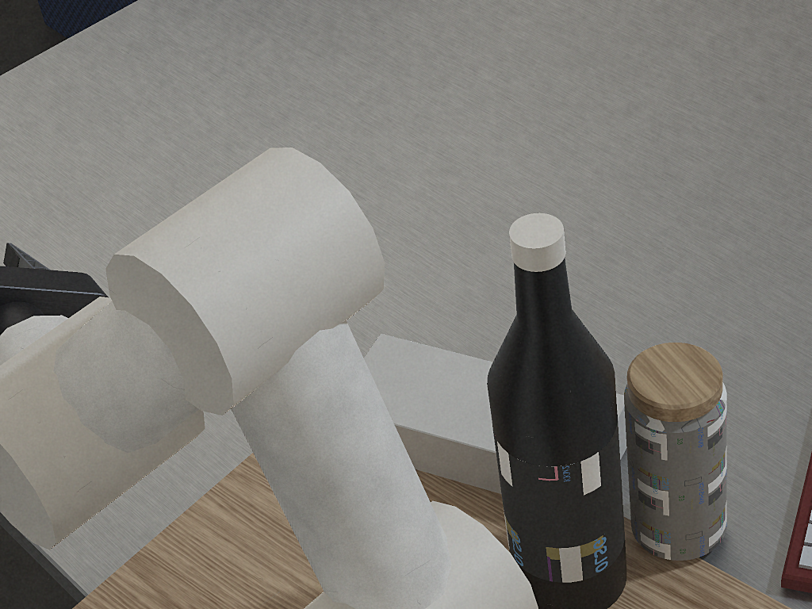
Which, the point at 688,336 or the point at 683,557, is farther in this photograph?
the point at 688,336

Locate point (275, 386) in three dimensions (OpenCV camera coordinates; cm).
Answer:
(-6.7, 4.2, 86.8)

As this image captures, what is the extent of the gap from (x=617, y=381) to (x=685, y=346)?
0.198 m

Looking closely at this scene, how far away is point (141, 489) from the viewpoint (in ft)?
4.069

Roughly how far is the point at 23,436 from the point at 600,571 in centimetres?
39.0

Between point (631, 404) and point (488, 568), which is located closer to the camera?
point (488, 568)

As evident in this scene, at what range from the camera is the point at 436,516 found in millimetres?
958

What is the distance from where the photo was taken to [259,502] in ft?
3.989

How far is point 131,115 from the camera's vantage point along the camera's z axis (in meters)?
1.596

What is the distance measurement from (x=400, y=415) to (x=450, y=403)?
0.036 meters

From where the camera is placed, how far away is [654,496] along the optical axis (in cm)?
108.8

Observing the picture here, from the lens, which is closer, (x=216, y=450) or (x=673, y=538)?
(x=673, y=538)

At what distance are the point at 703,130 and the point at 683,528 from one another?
1.571ft

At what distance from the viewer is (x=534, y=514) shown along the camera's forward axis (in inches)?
40.99

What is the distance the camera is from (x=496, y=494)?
3.915 feet

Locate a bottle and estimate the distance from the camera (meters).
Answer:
(557, 434), 0.987 meters

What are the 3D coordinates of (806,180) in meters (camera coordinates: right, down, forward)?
(0.330, -0.102, 1.403)

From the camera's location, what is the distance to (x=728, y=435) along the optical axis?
3.960ft
